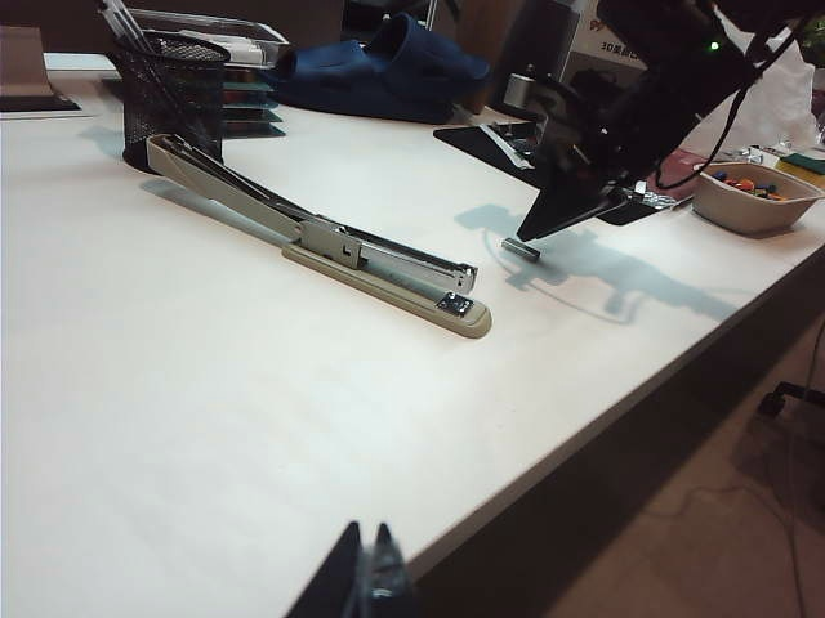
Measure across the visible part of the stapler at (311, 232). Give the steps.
Physical size ≈ 29.0 cm
Endpoints: (148, 160), (489, 310)
Size in the image = √((489 − 148)² + (310 − 160)²) = 373 px
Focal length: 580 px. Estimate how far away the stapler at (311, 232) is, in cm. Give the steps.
Distance = focal length × physical size / size in the image = 580 × 29.0 / 373 = 45.1 cm
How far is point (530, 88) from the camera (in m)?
0.477
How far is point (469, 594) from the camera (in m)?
1.051
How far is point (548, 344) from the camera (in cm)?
40.9
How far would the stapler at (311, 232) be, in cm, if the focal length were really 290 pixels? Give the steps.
Distance = focal length × physical size / size in the image = 290 × 29.0 / 373 = 22.5 cm
